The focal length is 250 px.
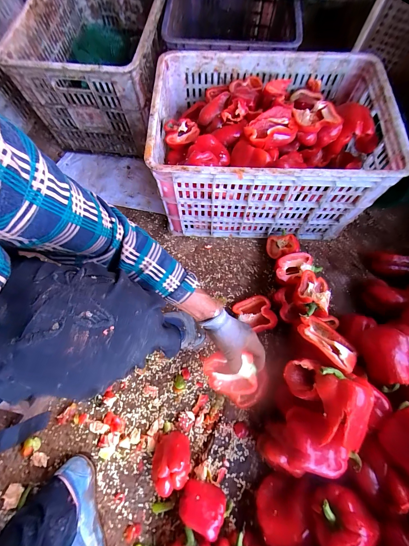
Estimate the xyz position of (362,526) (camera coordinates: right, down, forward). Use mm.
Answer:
(241, 386, 404)

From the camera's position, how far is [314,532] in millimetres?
437

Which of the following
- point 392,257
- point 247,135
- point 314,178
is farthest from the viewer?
point 392,257

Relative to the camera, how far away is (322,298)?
0.553 m

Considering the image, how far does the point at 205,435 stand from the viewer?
582 millimetres

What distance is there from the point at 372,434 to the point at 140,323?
480 millimetres

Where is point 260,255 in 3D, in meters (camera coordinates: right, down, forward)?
(0.160, -0.053, 0.720)

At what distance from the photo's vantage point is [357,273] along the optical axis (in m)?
0.678

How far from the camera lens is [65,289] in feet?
0.638

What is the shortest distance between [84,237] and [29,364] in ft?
0.519

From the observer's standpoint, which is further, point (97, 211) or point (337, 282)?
point (337, 282)

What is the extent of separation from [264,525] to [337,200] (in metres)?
0.649

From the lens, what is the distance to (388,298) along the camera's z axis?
0.586 metres

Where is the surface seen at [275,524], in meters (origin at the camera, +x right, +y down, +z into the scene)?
(0.127, 0.446, 0.471)

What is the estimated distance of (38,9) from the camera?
664 millimetres

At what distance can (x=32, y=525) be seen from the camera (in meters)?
0.421

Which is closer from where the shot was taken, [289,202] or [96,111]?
[289,202]

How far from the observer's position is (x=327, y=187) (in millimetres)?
506

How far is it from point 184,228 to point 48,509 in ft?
2.033

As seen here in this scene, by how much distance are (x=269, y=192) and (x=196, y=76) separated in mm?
357

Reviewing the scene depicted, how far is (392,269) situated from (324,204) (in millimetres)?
298

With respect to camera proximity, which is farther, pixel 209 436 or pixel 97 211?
pixel 209 436

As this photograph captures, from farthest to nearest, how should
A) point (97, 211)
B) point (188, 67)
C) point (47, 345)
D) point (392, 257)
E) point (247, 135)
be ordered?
1. point (392, 257)
2. point (188, 67)
3. point (247, 135)
4. point (97, 211)
5. point (47, 345)
